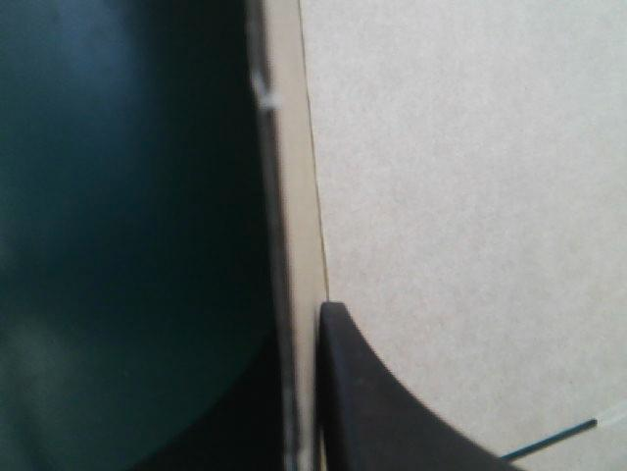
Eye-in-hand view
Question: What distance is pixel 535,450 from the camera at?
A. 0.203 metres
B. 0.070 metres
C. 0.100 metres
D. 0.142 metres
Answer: A

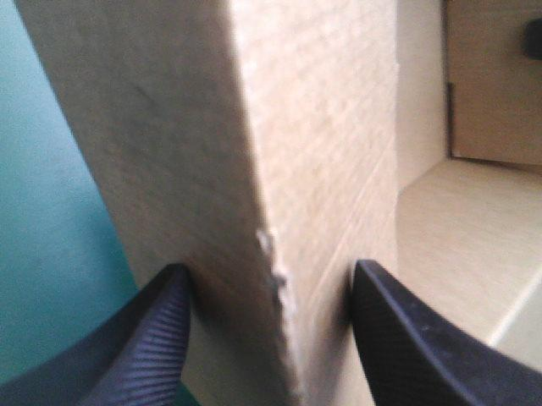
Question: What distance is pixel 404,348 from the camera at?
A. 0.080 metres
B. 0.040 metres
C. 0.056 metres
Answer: A

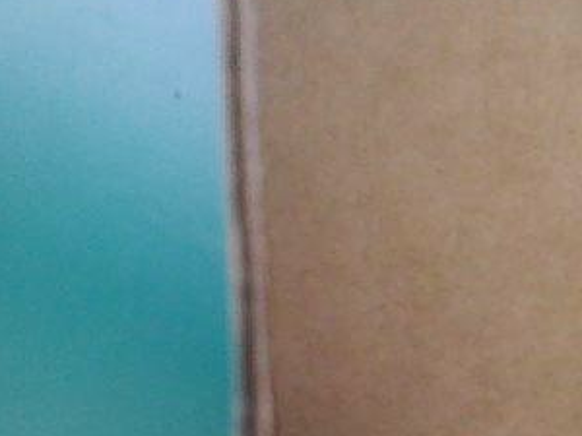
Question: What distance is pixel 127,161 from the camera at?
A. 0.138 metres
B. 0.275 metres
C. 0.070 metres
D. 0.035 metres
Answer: B

